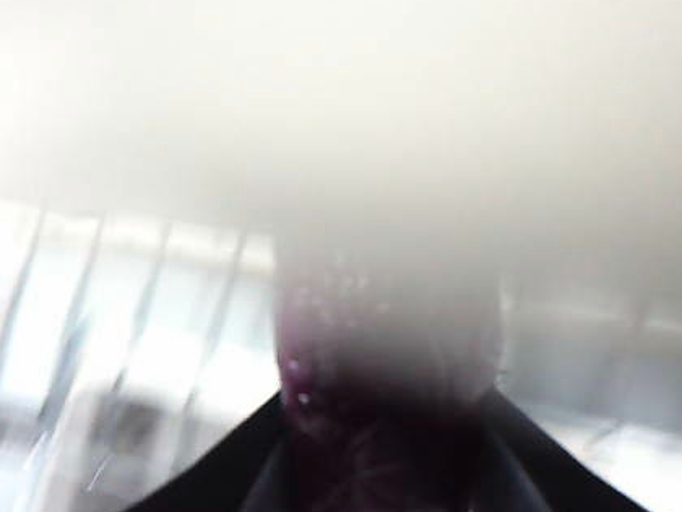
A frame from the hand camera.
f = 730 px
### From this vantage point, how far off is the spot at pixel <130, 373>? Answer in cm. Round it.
Roughly 29cm.

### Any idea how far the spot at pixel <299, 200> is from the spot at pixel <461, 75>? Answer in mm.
Roughly 65mm in a straight line.

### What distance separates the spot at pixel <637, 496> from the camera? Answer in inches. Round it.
Looks like 8in.

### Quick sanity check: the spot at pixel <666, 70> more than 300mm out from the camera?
no

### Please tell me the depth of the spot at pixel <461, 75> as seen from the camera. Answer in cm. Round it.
I'd estimate 22cm.

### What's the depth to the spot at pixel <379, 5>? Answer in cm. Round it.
I'd estimate 22cm.

